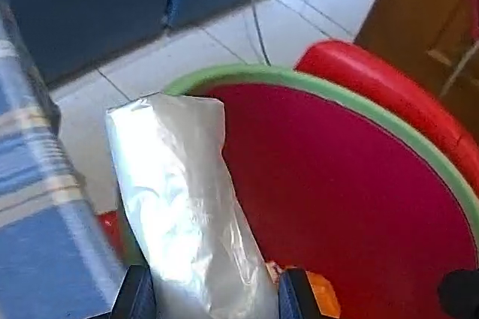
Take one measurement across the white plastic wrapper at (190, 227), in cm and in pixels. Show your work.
Physical span ≈ 3.0 cm
Edges: (138, 243), (243, 213)
Apparent span = √((243 - 138)² + (243 - 213)²) = 109 px
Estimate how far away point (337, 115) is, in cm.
35.6
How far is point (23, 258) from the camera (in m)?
0.147
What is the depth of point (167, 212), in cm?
11.5
